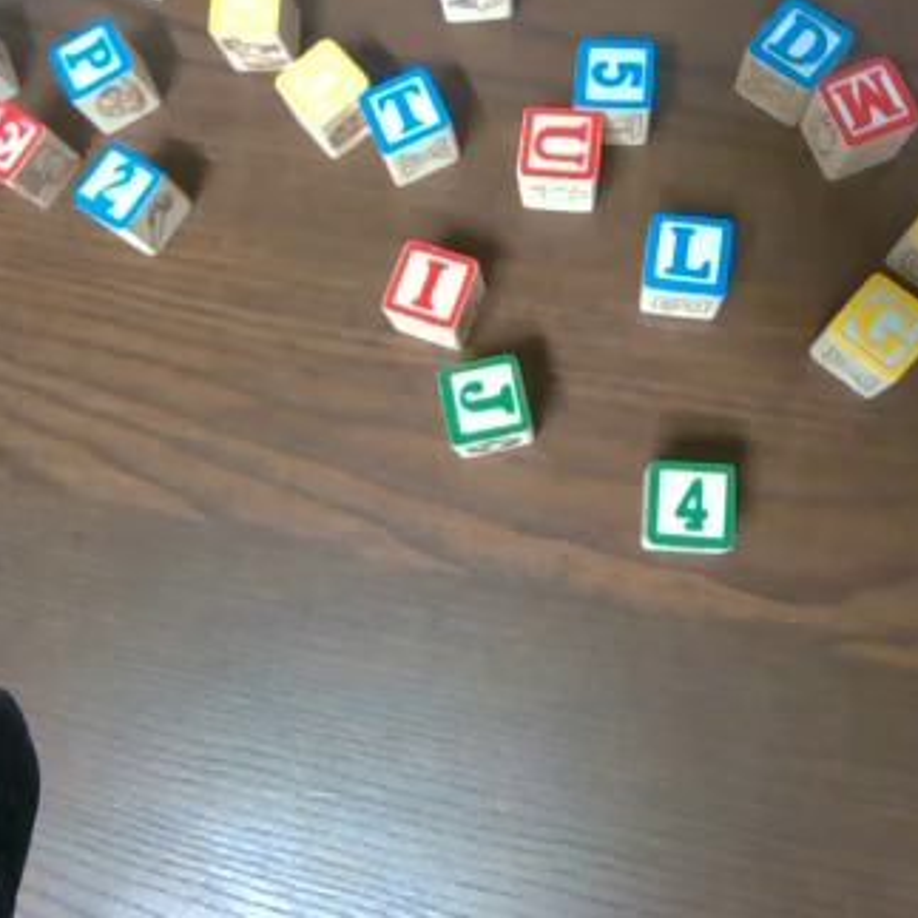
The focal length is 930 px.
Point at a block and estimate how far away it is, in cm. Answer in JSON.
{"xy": [879, 336], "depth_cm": 32.6}
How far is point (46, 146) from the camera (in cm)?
39.0
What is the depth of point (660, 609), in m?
0.346
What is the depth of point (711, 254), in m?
0.339
